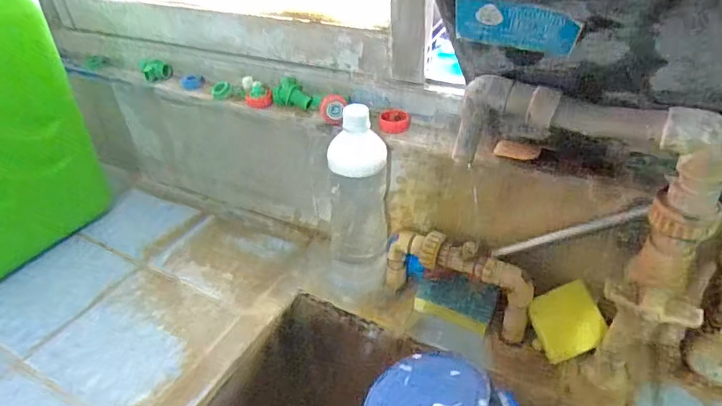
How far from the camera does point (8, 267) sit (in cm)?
78.5

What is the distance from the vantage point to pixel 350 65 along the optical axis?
27.57 inches

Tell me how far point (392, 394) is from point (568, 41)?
331 millimetres

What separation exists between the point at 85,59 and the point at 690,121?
1033 millimetres

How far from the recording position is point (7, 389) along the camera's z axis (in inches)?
24.12

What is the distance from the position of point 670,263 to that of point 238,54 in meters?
0.654

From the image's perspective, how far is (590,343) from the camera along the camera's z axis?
59.1cm

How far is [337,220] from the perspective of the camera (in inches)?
26.39

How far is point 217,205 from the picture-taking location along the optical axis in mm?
899

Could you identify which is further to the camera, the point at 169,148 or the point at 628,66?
the point at 169,148

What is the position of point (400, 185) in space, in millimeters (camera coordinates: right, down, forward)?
(54, -24, 683)

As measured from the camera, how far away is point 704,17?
0.915ft

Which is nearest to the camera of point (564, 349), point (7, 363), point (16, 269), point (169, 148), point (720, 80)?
point (720, 80)

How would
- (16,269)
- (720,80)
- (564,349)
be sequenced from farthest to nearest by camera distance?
(16,269), (564,349), (720,80)

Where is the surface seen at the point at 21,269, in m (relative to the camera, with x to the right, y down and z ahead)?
(-0.551, 0.107, 0.799)

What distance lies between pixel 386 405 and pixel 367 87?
16.94 inches

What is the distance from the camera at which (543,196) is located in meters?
0.576

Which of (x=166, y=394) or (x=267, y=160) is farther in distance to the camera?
(x=267, y=160)

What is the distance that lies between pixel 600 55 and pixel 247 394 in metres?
0.578

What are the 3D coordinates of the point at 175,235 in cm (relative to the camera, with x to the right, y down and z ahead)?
(-31.4, 5.5, 83.5)

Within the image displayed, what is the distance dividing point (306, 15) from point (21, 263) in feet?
1.983

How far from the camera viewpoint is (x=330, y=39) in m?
0.700
